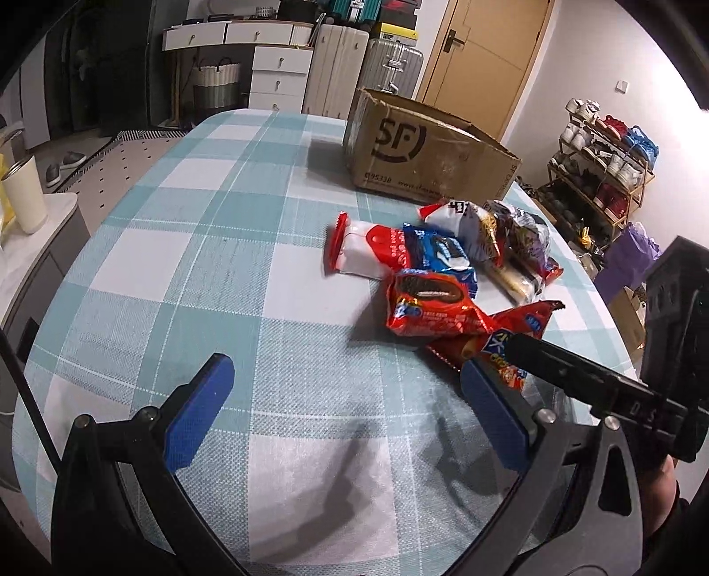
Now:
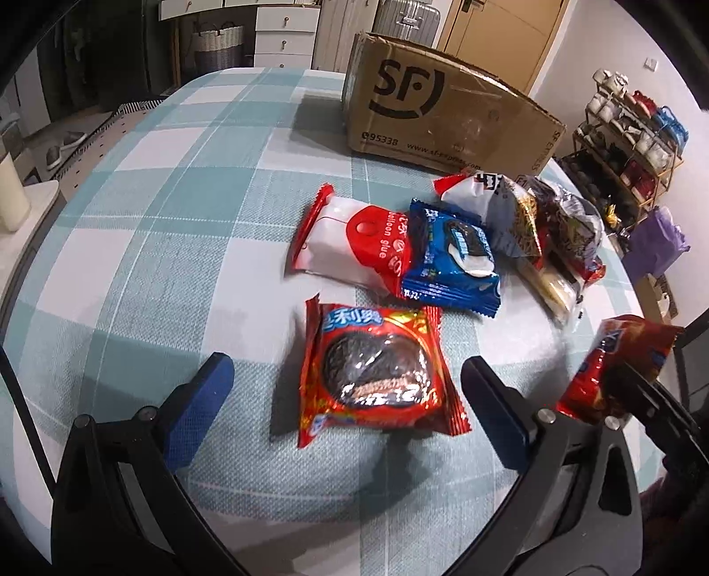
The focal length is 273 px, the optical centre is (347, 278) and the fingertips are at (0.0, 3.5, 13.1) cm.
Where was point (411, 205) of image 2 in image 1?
[403, 228]
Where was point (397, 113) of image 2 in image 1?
[391, 158]
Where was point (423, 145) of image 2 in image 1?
[410, 182]
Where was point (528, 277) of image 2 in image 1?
[494, 275]
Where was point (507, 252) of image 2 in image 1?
[476, 257]
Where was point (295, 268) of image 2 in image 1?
[335, 268]
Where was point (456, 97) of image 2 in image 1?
[435, 145]
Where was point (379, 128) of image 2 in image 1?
[377, 169]
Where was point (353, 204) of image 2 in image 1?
[365, 224]
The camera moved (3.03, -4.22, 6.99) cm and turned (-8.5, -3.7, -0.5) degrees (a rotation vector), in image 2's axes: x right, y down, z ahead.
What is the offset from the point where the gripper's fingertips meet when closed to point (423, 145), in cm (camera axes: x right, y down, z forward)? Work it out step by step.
Same point in image 1: (410, 182)
Lens distortion: too large to triangulate
Estimated depth: about 23.9 cm
Right of the camera: about 7.5 cm
Down from the camera: about -13.1 cm
From the fingertips = (right, down, depth) - fingertips = (7.5, -13.1, 23.9) - (0.0, 3.5, 13.1) = (7.5, -16.6, 10.8) cm
Between the fingers? no
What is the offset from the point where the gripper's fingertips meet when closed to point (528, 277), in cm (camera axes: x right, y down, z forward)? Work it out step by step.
Same point in image 1: (494, 275)
Lens distortion: noticeable, but triangulation still works here
Without the rotation = (494, 275) rotated by (8.5, 3.7, 0.5) degrees = (520, 235)
Disparity in y = 235 - 277 = -42 px
Pixels from centre = 235 - 278 = -43 px
Depth = (focal length * move down - pixels from centre * move ahead) / disparity = (273 * (-4.22) - (-43) * 6.99) / (-42) = (-1152.06 - (-300.57)) / (-42) = -851.49 / (-42) = 20.3 cm
Right of the camera: about 16.0 cm
Down from the camera: about -0.1 cm
From the fingertips = (right, down, depth) - fingertips = (16.0, -0.1, 20.3) - (0.0, 3.5, 13.1) = (16.0, -3.6, 7.2) cm
Between the fingers? no
